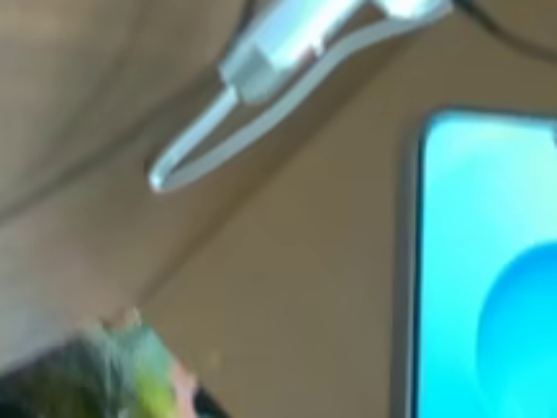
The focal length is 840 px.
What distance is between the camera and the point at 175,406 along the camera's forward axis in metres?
2.645

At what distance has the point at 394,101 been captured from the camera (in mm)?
884

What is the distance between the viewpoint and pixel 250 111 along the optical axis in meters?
0.638

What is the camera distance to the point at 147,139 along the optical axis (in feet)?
1.702

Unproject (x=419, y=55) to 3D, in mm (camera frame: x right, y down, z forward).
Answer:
(150, -164, 869)

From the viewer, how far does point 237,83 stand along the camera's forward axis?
0.492 metres

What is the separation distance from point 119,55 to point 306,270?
0.588 metres

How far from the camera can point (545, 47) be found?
0.824 meters

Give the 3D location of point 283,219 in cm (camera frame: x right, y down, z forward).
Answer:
(0.7, 0.9, 94.3)

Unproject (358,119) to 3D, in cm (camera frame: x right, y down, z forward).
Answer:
(8.7, -9.9, 90.0)

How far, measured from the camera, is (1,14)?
284mm

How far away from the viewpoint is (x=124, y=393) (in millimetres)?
2594

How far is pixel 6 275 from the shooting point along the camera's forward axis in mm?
544

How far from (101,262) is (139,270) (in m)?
0.151
